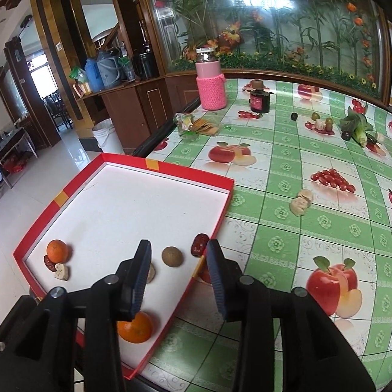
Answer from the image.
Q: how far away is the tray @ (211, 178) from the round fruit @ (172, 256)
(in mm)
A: 121 millimeters
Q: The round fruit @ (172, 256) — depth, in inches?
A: 7.4 inches
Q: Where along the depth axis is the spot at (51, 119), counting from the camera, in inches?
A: 100.0 inches
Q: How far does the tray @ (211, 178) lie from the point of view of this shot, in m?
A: 0.257 meters
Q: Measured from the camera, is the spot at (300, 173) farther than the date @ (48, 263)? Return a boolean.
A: True
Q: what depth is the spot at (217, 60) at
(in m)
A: 0.401 meters
